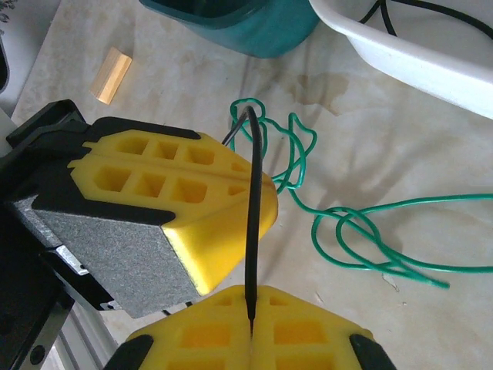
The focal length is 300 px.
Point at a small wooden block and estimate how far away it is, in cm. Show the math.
Pixel: (105, 85)
Opposite edges: (98, 99), (121, 53)
Apparent span = sqrt((121 - 98)^2 + (99 - 53)^2) = 51 px
Actual span: about 5.7 cm
Depth = focal length * actual span / apparent span = 300 * 5.7 / 51 = 33.5 cm
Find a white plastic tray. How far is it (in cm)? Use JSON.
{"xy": [441, 55], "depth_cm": 11.1}
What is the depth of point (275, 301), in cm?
8.0
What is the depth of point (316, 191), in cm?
19.8
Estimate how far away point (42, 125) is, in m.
0.129
